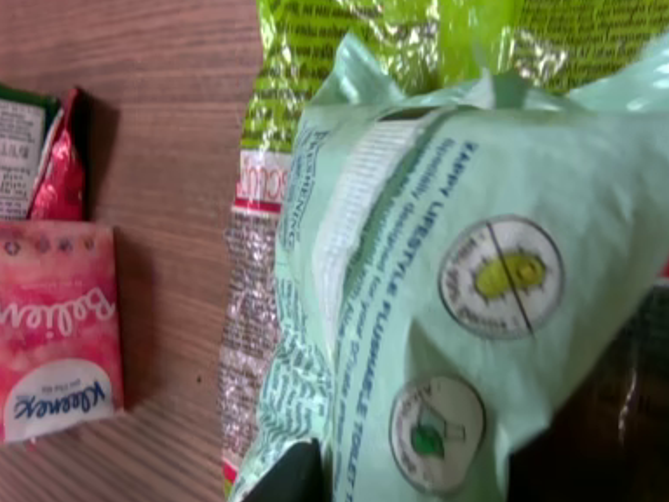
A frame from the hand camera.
Q: From fingertips to the pale green crinkly plastic packet, what's the distance? In cm, please.
A: 5.1 cm
